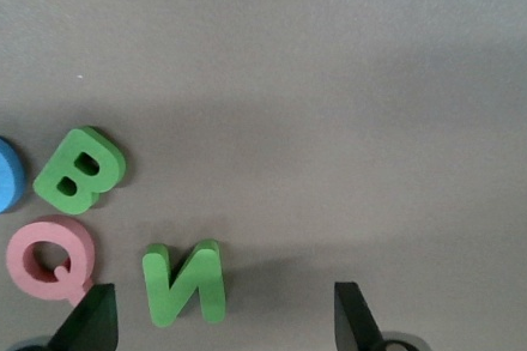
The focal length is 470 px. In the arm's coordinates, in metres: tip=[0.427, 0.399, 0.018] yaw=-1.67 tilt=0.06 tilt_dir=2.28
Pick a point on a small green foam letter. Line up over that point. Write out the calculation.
Small green foam letter: at (200, 273)
Going straight down, the gripper lands at: (230, 270)
Error right in the picture ≈ -0.010 m
Error up in the picture ≈ 0.003 m
Picture right, in the arm's axes = (cos(yaw), sin(yaw)) = (cos(-1.67), sin(-1.67)) = (-0.099, -0.995)
Picture up, in the arm's axes = (-sin(yaw), cos(yaw)) = (0.995, -0.099)
Move = error right × picture right + error up × picture up = -0.010 × (-0.099, -0.995) + 0.003 × (0.995, -0.099) = (0.004, 0.010) m
Goal = tip + move = (0.427, 0.399) + (0.004, 0.010) = (0.431, 0.409) m
Length of the move = √(0.004² + 0.010²) = 0.011 m
Lined up to begin with (within 0.02 m)? 0.011 < 0.02, so yes
